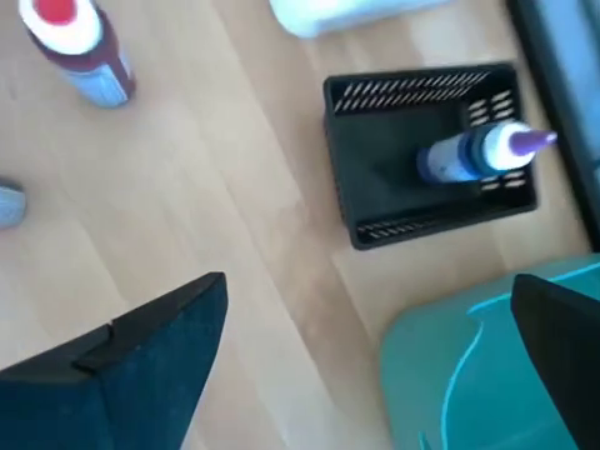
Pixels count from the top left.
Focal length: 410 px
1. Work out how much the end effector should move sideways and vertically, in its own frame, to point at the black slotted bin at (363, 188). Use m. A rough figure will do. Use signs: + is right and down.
(0.01, 0.03)
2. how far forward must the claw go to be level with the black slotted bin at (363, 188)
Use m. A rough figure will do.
0.21
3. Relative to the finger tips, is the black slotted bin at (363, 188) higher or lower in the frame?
higher
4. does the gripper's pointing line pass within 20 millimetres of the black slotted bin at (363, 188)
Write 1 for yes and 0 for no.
0
